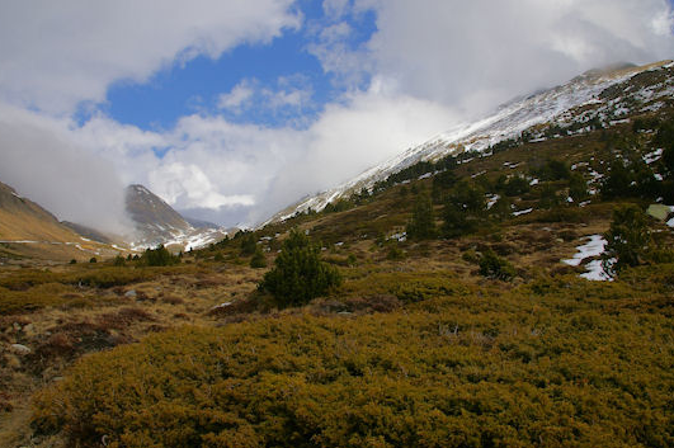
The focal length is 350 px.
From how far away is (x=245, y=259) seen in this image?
50.9 m

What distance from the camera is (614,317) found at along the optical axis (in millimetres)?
9329

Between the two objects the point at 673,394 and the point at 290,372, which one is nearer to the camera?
the point at 673,394

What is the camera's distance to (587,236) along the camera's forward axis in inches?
1232

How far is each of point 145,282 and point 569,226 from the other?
40542 mm

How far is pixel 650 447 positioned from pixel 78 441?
9.60 m

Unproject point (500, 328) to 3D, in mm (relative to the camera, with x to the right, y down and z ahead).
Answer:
(4398, 2819, 9583)

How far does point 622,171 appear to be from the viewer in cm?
4294

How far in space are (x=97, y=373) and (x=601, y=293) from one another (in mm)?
15276

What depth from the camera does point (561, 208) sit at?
42.6 metres

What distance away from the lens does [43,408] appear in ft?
24.5

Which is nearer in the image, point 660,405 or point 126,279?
point 660,405

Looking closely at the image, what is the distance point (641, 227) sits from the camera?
19.5 metres

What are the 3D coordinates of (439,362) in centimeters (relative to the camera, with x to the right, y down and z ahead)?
(221, 301, 765)

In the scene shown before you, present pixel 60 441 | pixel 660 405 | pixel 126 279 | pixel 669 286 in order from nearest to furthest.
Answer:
1. pixel 660 405
2. pixel 60 441
3. pixel 669 286
4. pixel 126 279

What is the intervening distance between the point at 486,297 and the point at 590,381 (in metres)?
7.30

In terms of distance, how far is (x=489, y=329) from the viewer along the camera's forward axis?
32.0 feet

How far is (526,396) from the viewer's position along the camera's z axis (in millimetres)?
5952

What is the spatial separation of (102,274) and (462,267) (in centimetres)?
2801

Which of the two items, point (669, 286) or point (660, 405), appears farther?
point (669, 286)

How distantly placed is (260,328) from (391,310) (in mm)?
5564

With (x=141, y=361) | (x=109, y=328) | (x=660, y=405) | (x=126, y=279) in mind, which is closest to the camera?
(x=660, y=405)

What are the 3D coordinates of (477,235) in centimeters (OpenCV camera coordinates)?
(1530, 128, 3860)
